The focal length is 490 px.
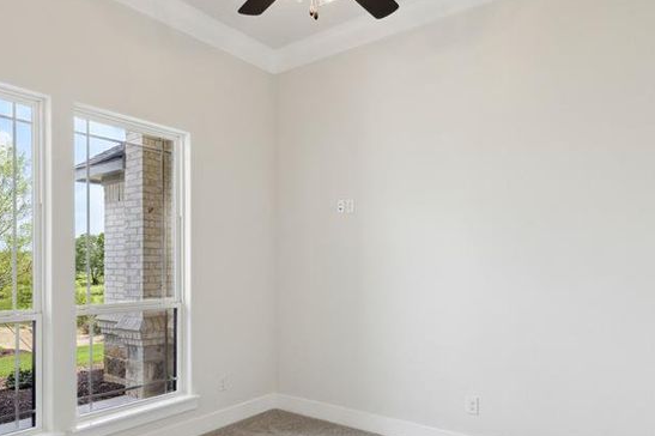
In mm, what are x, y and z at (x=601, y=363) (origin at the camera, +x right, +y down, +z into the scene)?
(1571, 838, 2702)

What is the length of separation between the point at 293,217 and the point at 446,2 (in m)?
2.00

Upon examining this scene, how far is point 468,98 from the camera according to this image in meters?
3.34

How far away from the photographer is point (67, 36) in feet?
9.94

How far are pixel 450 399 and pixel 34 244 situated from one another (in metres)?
2.81

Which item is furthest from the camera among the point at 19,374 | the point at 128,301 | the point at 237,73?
the point at 237,73

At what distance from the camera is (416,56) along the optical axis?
361 cm

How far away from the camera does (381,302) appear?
3.64 m

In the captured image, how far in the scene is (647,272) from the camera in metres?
2.61

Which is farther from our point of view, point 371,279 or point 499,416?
point 371,279

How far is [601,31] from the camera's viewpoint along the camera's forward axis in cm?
288

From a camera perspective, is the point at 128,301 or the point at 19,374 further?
the point at 128,301

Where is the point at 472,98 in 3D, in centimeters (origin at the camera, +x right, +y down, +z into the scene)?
(97, -78, 333)

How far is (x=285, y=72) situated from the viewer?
439 cm

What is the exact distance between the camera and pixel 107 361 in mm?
3161

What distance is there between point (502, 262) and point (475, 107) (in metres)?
1.05

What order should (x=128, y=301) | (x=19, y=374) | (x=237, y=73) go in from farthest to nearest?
(x=237, y=73), (x=128, y=301), (x=19, y=374)

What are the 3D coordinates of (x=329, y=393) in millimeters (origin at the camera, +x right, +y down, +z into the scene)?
(20, 1443, 3863)

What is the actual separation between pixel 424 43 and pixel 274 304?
95.6 inches

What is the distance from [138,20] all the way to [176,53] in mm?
327

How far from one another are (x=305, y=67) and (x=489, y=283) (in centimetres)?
237

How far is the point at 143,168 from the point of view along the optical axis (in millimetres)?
3498
